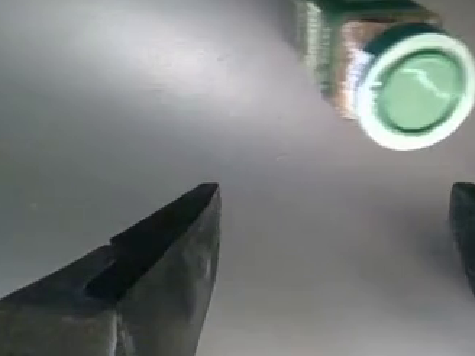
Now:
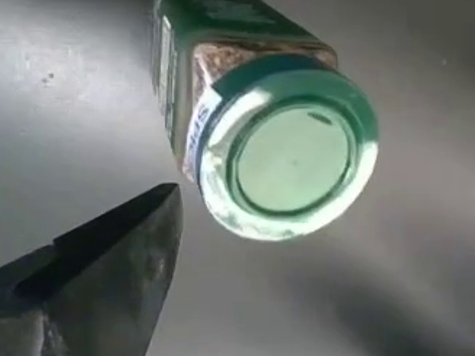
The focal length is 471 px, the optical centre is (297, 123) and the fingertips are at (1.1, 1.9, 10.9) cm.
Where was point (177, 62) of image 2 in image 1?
[329, 36]
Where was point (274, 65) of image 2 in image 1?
[399, 33]
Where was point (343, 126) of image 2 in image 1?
[450, 69]
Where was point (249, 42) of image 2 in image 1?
[381, 17]
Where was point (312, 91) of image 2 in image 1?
[425, 48]
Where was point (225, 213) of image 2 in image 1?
[376, 133]
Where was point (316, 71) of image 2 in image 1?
[427, 34]
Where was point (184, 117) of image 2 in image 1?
[339, 74]
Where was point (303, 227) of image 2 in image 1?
[426, 141]
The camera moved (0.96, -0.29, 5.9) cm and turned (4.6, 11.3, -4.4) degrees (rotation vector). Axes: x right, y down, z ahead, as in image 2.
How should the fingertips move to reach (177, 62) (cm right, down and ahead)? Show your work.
Same point in image 1: (329, 36)
Lens distortion: small
Corrected for the turn = (329, 36) rotated by (-4.6, -11.3, 4.4) degrees = (241, 73)
Parallax in x = 241 - 177 = 64 px
Pixels from centre = 241 - 297 = -56 px
Depth = (focal length · move right - pixels from centre · move ahead) / parallax = (471 · 0.96 - (-56) · 5.9) / 64 = (452.16 - (-330.4)) / 64 = 782.56 / 64 = 12.2 cm
Right of the camera = (x - centre x) · depth / focal length = (177 - 297) · 12.2 / 471 = -3.1 cm
Down from the camera = (y - centre y) · depth / focal length = (62 - 123) · 12.2 / 471 = -1.6 cm
Offset = (right, down, depth) - fingertips = (-3.1, -1.6, 12.2) - (1.1, 1.9, 10.9) = (-4.2, -3.5, 1.3) cm
Between the fingers? no
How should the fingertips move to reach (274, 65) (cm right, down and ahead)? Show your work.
Same point in image 1: (399, 33)
Lens distortion: small
Corrected for the turn = (399, 33) rotated by (-4.6, -11.3, 4.4) degrees = (309, 78)
Parallax in x = 309 - 274 = 35 px
Pixels from centre = 309 - 297 = 12 px
Depth = (focal length · move right - pixels from centre · move ahead) / parallax = (471 · 0.96 - 12 · 5.9) / 35 = (452.16 - 70.8) / 35 = 381.36 / 35 = 10.9 cm
Right of the camera = (x - centre x) · depth / focal length = (274 - 297) · 10.9 / 471 = -0.5 cm
Down from the camera = (y - centre y) · depth / focal length = (65 - 123) · 10.9 / 471 = -1.3 cm
Offset = (right, down, depth) - fingertips = (-0.5, -1.3, 10.9) - (1.1, 1.9, 10.9) = (-1.6, -3.2, 0.0) cm
Between the fingers? no
